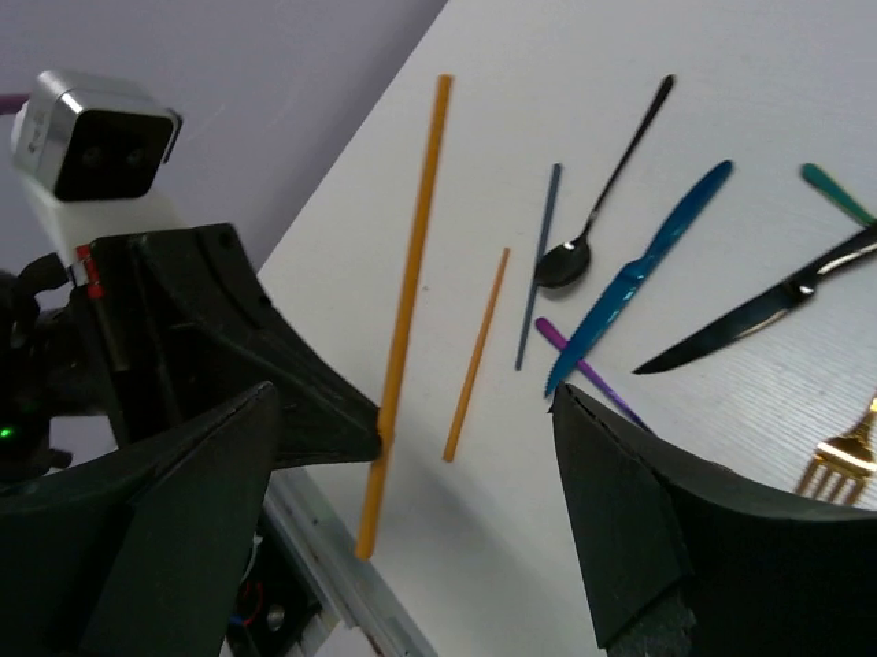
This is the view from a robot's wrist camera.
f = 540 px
Q: Along the gripper's forward direction, how far do the fingertips have left to the black spoon at pixel column 566, row 262? Don't use digits.
A: Twenty-three centimetres
Q: left shift needed to align gripper with the black spoon at pixel column 566, row 262?
A: No
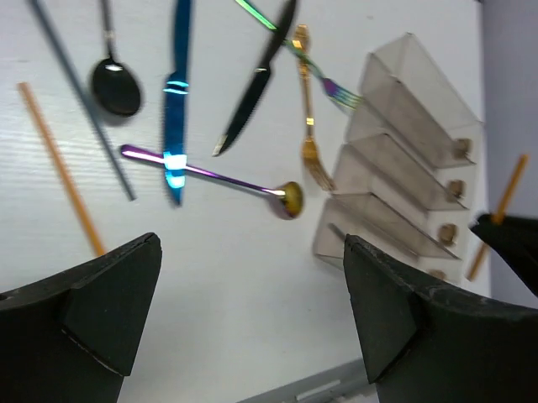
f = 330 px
Q: Along the gripper's forward direction, how far do the fingertips have left to the black spoon at pixel column 117, row 85? Don't use digits.
A: Fifteen centimetres
Q: left shift needed to align gripper with the black spoon at pixel column 117, row 85?
A: Yes
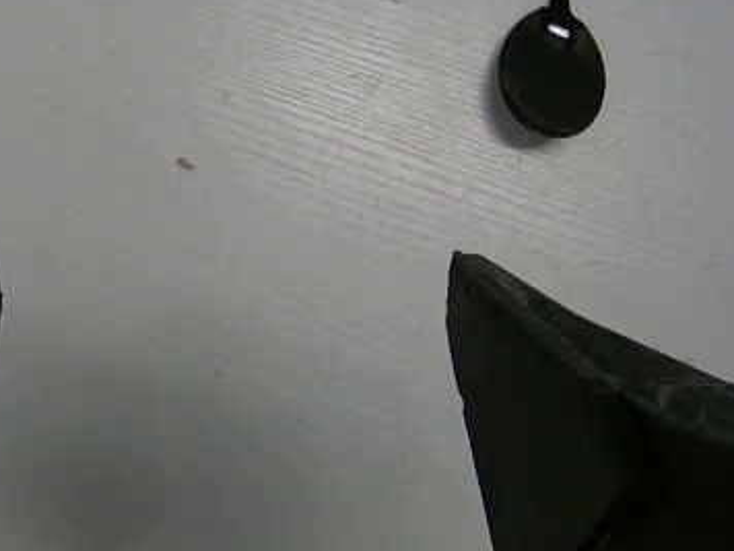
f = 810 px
Q: Along the gripper's forward direction, how far do the fingertips have left to the black spoon at pixel column 553, row 67? Don't use digits.
A: Thirteen centimetres
Q: left shift needed to align gripper with the black spoon at pixel column 553, row 67?
A: No
